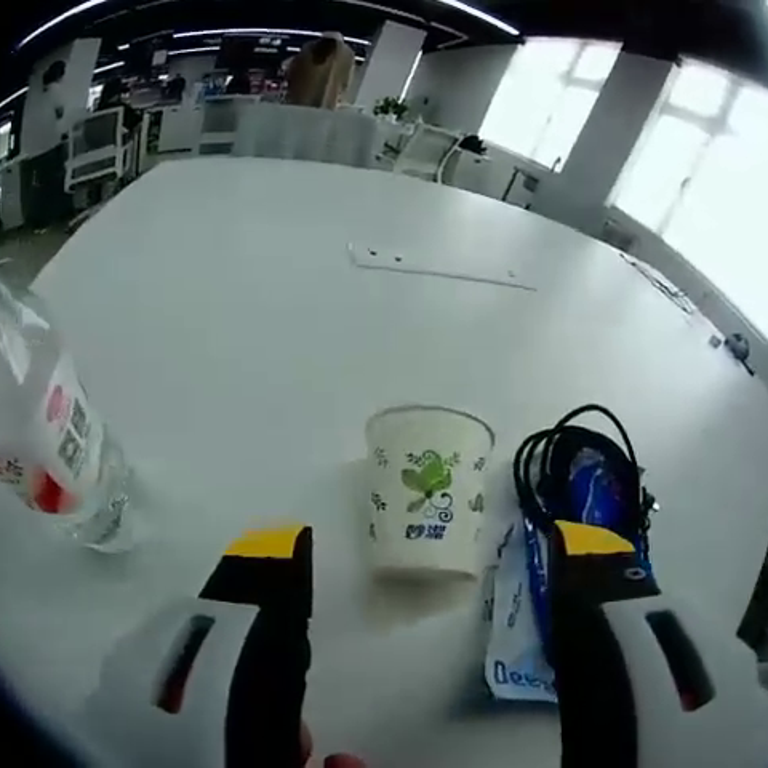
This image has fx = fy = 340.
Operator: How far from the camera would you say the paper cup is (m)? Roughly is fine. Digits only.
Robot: 0.15
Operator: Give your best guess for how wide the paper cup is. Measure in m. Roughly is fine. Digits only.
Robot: 0.05
